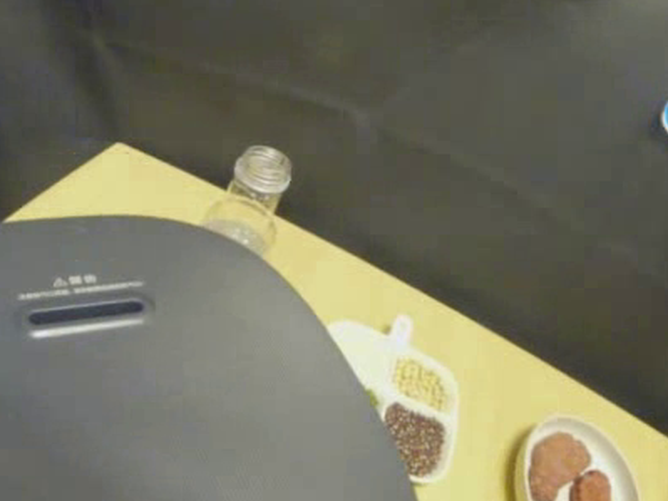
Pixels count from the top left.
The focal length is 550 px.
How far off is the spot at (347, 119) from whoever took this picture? Depth: 62.5 centimetres.
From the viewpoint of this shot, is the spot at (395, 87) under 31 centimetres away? no
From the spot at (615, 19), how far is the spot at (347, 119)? Around 35.4 centimetres, point to point.
